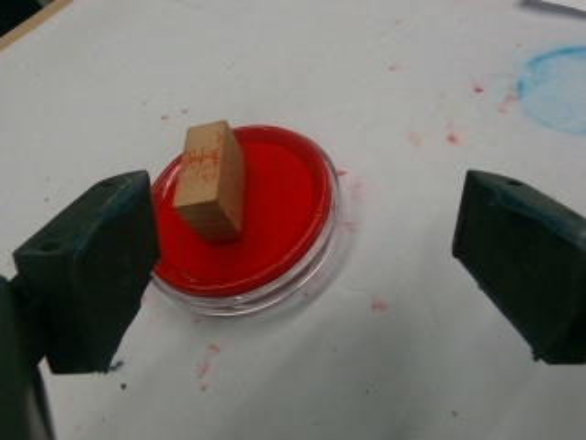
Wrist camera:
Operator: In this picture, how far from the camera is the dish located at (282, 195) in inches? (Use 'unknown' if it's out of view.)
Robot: 6 inches
